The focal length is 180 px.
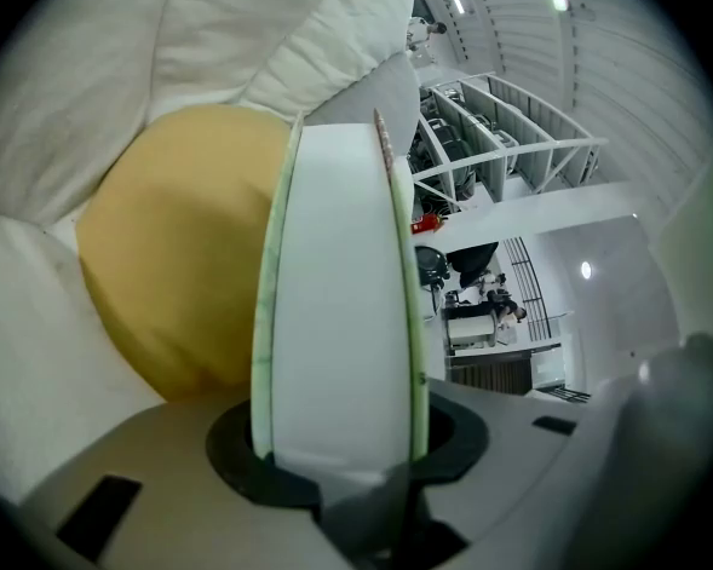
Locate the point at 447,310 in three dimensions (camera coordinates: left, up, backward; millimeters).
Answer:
(-1562, -440, -2969)

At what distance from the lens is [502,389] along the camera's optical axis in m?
3.39

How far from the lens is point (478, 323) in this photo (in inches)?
100.93

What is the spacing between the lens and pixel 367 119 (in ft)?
0.92

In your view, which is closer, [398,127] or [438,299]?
[398,127]

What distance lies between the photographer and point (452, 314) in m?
2.91

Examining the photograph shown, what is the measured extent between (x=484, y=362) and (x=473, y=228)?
243.9 cm

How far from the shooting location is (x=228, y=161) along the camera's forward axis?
0.13m

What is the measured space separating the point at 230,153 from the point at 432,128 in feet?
7.35

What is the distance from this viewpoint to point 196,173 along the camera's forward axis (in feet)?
0.34

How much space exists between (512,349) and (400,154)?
10.889 ft

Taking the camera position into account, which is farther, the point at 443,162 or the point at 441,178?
the point at 441,178

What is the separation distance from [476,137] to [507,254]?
651.2 centimetres

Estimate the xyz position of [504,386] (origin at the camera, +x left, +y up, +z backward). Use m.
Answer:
(-3.595, -2.467, -3.446)

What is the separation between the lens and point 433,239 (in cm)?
149.7

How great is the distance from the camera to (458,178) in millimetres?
1323

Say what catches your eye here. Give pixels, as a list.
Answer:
- book (337, 311)

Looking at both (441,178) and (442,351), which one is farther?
(441,178)
